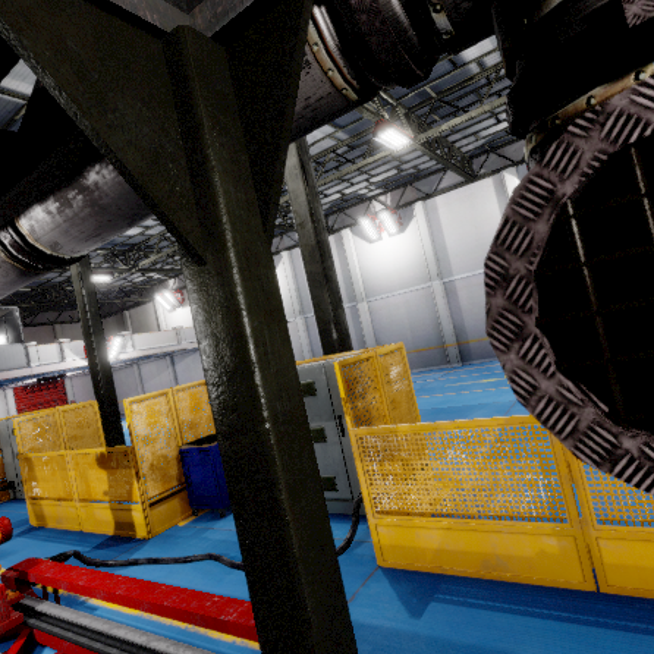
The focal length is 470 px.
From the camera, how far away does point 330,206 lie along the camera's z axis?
960 inches

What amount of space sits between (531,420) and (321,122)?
357 cm

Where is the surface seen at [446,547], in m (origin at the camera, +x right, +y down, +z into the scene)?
(1.14, 2.18, 4.81)

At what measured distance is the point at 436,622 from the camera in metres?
4.07

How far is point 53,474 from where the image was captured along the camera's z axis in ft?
28.1

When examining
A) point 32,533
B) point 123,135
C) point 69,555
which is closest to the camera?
point 123,135

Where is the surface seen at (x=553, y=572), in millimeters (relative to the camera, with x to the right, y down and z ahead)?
(1937, 2144, 4353)

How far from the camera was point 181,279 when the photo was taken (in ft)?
104

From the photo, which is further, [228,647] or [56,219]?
[228,647]

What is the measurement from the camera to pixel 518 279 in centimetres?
77

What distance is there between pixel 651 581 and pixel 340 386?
3010 mm

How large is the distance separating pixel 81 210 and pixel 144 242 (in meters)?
22.0

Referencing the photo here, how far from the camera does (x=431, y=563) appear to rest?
193 inches

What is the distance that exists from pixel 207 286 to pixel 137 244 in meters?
23.5

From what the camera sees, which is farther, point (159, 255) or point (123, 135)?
point (159, 255)

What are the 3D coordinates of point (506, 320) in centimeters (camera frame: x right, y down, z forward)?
(28, -1, 78)

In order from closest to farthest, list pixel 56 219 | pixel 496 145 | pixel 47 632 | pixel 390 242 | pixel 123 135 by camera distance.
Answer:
pixel 123 135, pixel 56 219, pixel 47 632, pixel 496 145, pixel 390 242

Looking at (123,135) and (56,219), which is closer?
(123,135)

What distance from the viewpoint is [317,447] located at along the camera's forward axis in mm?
6937

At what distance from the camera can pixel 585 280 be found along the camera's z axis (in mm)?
741

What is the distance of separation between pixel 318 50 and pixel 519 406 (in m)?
11.7

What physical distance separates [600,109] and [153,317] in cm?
3577

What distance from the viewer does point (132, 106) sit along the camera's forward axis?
3.55 feet
